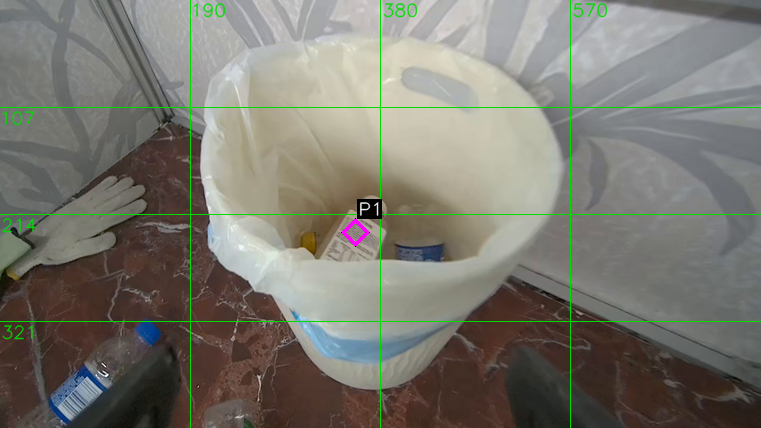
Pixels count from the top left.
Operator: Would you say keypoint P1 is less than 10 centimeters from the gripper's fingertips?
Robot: no
